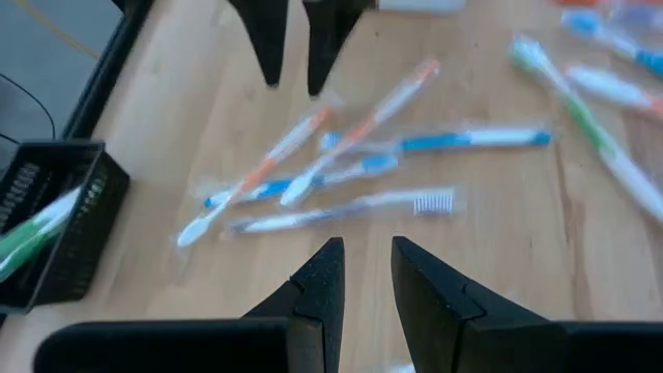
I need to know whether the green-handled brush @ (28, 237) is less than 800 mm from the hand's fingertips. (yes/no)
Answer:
Yes.
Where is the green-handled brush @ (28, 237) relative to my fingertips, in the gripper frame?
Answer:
290 mm to the left, 89 mm down, 173 mm forward.
